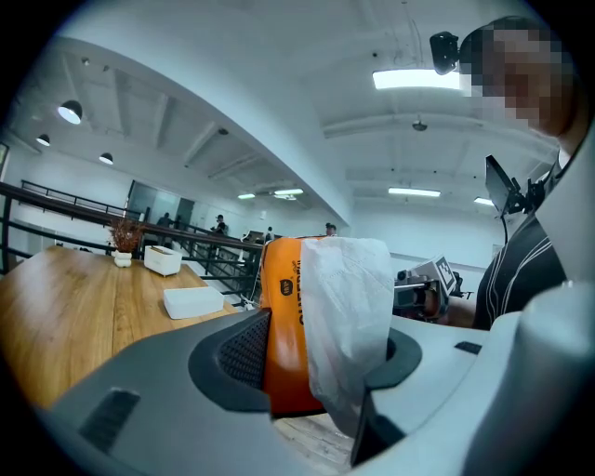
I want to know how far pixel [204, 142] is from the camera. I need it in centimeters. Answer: approx. 375.7 cm
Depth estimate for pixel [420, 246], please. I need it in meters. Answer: approx. 4.109 m
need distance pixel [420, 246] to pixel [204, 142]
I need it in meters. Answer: approx. 8.410 m
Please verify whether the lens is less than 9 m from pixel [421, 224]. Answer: yes
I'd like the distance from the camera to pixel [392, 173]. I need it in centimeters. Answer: approx. 363.5 cm
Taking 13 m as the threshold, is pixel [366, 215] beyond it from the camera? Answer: no
